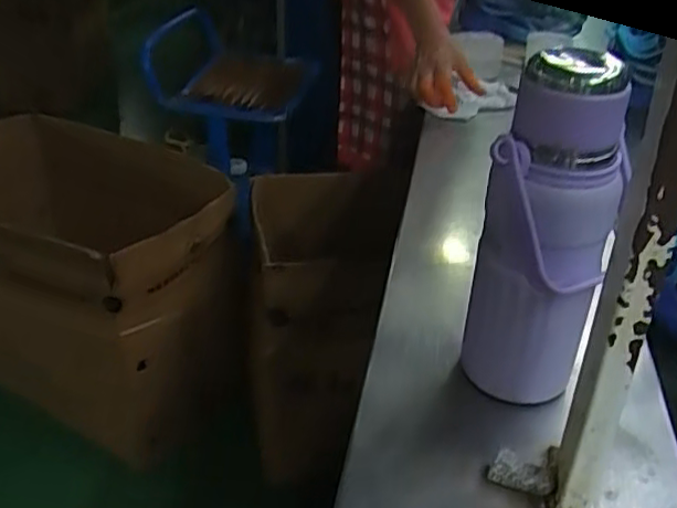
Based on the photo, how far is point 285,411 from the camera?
1.294m

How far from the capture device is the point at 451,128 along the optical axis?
114.3 cm

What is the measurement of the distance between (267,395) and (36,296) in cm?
43.2

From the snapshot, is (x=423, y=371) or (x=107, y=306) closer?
(x=423, y=371)

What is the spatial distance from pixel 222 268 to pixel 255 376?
0.215 metres

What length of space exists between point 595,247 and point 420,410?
194mm

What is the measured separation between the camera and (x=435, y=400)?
1.940 ft

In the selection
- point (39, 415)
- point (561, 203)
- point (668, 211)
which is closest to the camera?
point (668, 211)

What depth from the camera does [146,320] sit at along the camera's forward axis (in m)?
1.260

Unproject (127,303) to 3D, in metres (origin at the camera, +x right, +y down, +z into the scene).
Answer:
(-0.347, 0.081, 1.185)

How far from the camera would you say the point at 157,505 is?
140.7 cm

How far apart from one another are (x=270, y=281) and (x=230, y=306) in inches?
4.85

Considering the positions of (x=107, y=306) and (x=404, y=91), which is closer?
(x=107, y=306)

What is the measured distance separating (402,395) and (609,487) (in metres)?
0.170

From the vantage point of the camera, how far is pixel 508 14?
150.5cm

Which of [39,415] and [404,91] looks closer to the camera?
[404,91]

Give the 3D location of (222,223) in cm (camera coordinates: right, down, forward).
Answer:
(-20.9, -5.5, 129.5)

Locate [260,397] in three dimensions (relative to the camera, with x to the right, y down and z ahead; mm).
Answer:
(-142, 259, 1304)

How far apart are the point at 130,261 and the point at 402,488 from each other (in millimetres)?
769

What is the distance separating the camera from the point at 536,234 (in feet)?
1.596

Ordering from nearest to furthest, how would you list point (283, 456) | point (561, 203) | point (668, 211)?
point (668, 211)
point (561, 203)
point (283, 456)

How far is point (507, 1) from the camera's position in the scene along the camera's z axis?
149.7 centimetres

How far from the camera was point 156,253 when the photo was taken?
1.170 metres
